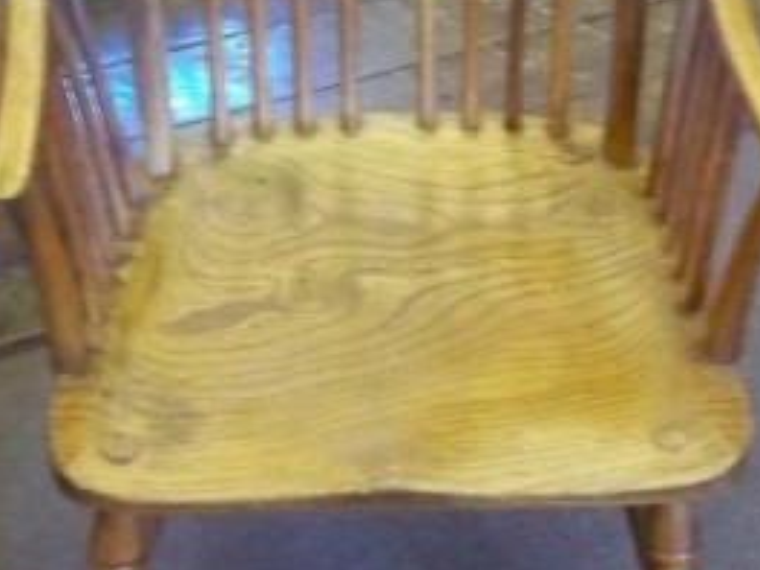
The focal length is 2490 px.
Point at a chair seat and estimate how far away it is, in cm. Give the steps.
Location: (398, 332)
Edges: (59, 384), (692, 326)
Size in the image = √((692 - 59)² + (384 - 326)²) = 636 px
Actual size ≈ 46.2 cm
Distance from the camera = focal length × actual size / size in the image = 2490 × 46.2 / 636 = 180.9 cm
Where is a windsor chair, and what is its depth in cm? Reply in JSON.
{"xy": [358, 205], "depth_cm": 193.7}
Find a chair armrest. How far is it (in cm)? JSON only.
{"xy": [721, 105], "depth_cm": 173.9}
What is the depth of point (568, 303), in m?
1.841
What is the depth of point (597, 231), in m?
1.904
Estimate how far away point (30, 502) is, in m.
2.197
